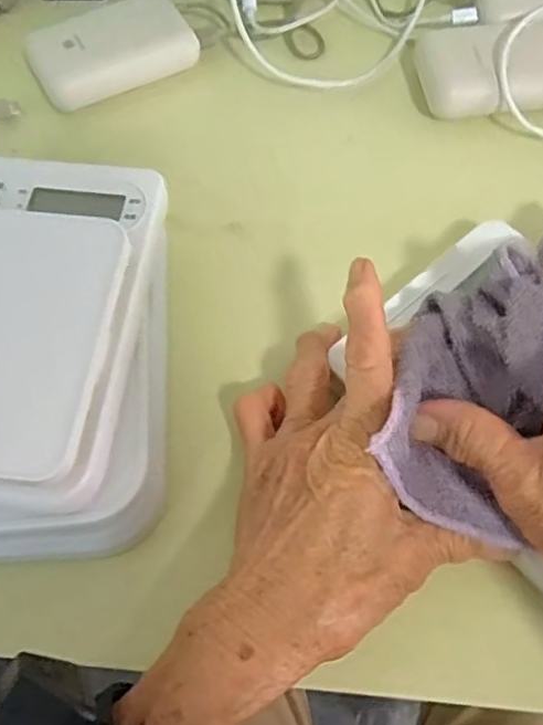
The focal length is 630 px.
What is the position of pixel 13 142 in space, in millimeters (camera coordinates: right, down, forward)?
(-164, -140, 403)

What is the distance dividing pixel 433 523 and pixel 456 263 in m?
0.14

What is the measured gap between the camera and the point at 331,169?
1.300ft

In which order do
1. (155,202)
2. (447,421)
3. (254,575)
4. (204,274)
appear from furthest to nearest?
(204,274) → (155,202) → (447,421) → (254,575)

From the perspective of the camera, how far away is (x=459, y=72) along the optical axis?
0.40 metres

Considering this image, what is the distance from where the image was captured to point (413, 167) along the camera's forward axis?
396 mm

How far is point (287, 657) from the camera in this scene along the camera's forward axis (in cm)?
22.7

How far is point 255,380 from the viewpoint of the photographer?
331mm

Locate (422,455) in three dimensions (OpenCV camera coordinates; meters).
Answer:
(0.065, 0.040, 0.275)

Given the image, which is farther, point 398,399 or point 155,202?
point 155,202

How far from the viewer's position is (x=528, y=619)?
280 millimetres

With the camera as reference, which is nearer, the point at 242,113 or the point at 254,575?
the point at 254,575

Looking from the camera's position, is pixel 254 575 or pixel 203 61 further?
pixel 203 61

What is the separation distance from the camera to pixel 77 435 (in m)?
0.25

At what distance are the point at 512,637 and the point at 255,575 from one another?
0.409ft

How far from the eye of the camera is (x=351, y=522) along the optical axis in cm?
24.2

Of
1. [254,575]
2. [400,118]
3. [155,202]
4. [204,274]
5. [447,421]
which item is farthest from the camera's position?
[400,118]

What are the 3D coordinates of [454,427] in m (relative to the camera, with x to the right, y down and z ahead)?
(0.076, 0.027, 0.264)

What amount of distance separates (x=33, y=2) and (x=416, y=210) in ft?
1.05

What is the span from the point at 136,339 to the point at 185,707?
155mm

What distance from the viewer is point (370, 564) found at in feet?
0.79

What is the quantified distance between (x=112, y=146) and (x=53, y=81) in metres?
0.06
